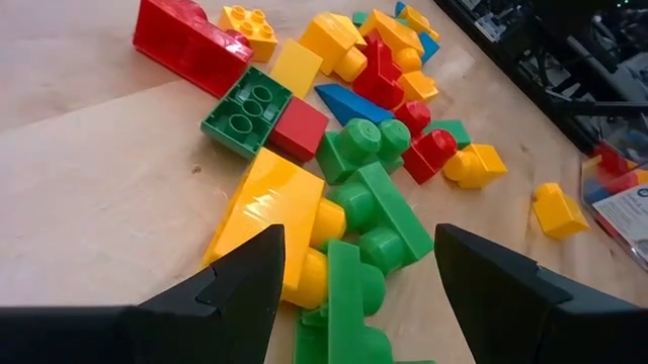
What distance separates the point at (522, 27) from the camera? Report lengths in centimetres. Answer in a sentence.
Seen from the camera, the point at (522, 27) lies at a depth of 57.6 cm.
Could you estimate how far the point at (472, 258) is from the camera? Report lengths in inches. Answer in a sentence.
From the viewpoint of this photo, the point at (472, 258) is 3.2 in away.
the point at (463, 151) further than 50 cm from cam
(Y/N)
N
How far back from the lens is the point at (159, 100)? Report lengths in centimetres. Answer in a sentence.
The point at (159, 100) appears at a camera distance of 18.6 cm.
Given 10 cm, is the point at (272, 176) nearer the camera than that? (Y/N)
N
